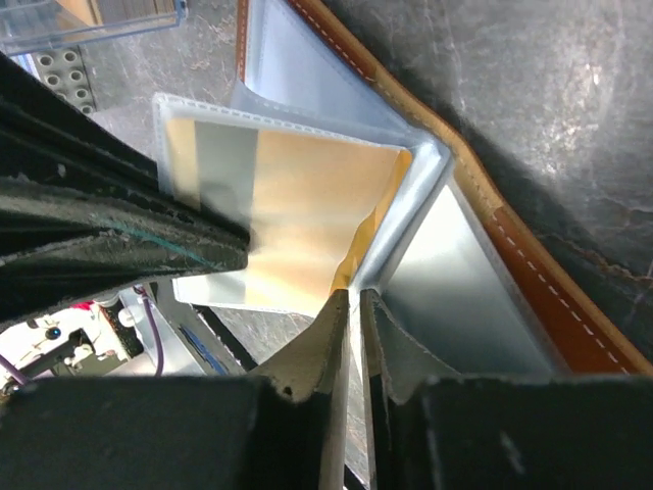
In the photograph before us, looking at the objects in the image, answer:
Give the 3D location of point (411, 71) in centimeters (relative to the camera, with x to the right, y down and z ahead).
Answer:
(2.0, -4.0, 10.0)

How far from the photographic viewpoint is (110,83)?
31.4cm

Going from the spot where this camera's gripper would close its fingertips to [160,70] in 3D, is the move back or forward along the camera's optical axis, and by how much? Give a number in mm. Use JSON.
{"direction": "forward", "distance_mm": 78}

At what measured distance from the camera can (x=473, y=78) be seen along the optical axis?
3.47 inches

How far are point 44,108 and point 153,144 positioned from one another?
0.211 m

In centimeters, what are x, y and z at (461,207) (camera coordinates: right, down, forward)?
(3.1, -0.8, 9.8)

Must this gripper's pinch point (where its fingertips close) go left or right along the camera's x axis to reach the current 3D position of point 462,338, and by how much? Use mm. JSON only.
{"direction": "right", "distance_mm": 26}

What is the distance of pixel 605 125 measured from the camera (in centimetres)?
7.2

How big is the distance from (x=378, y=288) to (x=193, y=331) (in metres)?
0.364

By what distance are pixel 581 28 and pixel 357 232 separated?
73 mm

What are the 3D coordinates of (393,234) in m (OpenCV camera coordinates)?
(0.018, -0.003, 0.114)

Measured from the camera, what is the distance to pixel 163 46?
0.210m

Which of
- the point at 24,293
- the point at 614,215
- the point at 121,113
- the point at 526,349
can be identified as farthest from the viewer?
the point at 121,113

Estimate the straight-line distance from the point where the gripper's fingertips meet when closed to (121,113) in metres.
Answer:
0.258

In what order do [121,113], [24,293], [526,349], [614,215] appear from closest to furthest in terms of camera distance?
[614,215]
[526,349]
[24,293]
[121,113]

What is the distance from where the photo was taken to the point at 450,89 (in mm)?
94

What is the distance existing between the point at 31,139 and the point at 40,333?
5.131ft

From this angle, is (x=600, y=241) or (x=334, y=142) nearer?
(x=600, y=241)

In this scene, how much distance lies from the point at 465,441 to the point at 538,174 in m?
0.070

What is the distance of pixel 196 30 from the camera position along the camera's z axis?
0.581 ft

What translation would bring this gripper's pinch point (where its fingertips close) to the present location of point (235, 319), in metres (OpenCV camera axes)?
(-0.074, 0.035, 0.171)

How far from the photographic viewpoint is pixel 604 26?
6.6 cm

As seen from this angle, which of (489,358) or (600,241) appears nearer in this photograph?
(600,241)

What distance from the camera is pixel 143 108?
0.913 feet

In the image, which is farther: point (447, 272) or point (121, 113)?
point (121, 113)

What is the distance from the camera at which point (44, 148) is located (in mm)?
93

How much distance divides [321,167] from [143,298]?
587 millimetres
